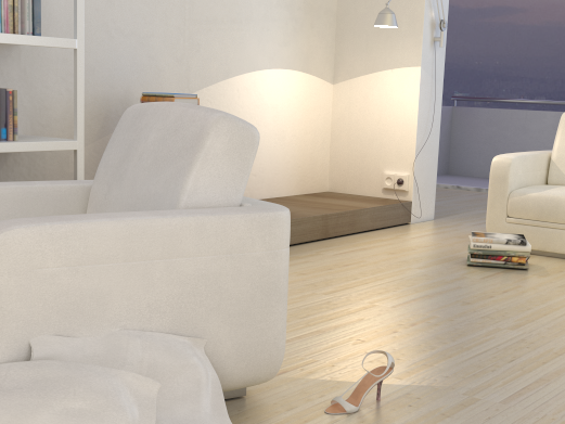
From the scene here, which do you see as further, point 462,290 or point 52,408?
point 462,290

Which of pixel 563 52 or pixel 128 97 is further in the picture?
pixel 563 52

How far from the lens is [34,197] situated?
311 cm

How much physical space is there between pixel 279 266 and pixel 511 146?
311 inches

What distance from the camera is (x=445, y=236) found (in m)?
6.24

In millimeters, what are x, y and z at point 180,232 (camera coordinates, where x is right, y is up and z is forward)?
(-268, -55, 2528)

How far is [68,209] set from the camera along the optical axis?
317 centimetres

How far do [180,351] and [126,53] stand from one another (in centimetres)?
318

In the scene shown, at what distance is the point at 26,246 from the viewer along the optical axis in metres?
2.30

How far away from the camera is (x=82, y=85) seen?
4548 mm

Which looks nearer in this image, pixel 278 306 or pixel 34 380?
pixel 34 380

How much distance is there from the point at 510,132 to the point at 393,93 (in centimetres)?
378

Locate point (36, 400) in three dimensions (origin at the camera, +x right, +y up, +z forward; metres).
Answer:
(-0.56, -0.43, 2.16)

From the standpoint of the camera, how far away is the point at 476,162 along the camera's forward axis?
10.4 meters

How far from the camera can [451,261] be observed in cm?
532

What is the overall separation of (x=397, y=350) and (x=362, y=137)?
3.66m

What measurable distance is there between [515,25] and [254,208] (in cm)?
1106

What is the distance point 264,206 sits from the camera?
2769mm

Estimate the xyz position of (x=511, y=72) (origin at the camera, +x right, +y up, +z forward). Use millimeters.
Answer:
(3089, 1882, 13087)

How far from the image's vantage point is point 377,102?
22.5 feet

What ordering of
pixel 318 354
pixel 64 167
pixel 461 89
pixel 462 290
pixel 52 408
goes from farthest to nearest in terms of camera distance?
pixel 461 89
pixel 64 167
pixel 462 290
pixel 318 354
pixel 52 408

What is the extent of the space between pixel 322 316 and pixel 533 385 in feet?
3.51

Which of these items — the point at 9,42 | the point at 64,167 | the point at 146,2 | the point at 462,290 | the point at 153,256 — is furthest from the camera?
the point at 146,2
